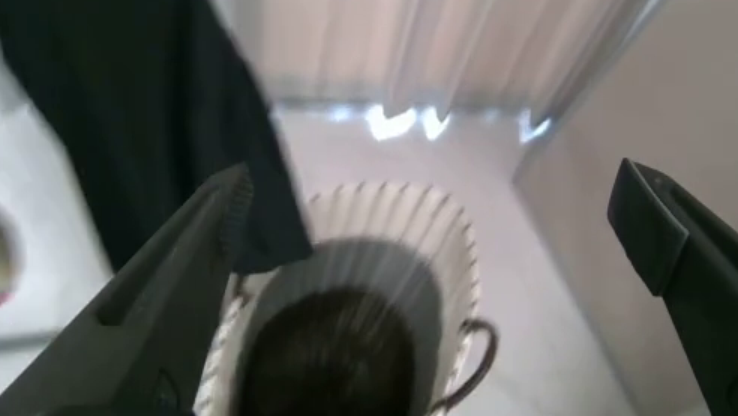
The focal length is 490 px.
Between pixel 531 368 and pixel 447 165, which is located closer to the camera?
pixel 531 368

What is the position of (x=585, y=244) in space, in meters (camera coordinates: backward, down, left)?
(-1.286, 0.097, -0.581)

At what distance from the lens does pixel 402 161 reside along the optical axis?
4.898 ft

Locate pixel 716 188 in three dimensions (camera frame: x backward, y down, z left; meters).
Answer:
(-0.963, -0.039, -0.716)

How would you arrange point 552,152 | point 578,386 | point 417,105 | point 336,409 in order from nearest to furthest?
point 336,409 < point 578,386 < point 552,152 < point 417,105

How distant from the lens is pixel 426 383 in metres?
0.842

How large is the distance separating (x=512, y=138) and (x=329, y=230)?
0.995 metres

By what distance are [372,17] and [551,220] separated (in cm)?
77.2

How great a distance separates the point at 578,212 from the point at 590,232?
0.067 m

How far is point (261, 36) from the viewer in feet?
4.292

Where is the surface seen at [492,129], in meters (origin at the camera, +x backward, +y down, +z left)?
(-1.652, -0.268, -0.424)

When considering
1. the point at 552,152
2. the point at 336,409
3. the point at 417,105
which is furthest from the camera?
the point at 417,105

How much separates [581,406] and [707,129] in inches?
26.99

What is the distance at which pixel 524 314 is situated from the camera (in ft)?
4.185

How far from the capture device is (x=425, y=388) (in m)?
0.840

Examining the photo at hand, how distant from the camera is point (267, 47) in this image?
4.409 feet

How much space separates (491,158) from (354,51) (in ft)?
1.823

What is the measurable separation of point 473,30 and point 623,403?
1062 millimetres

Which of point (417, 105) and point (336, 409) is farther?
point (417, 105)

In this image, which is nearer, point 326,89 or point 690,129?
point 690,129

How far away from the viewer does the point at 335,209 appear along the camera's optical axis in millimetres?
826

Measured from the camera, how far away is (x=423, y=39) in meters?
1.393

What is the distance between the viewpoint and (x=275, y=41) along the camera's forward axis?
4.372 feet
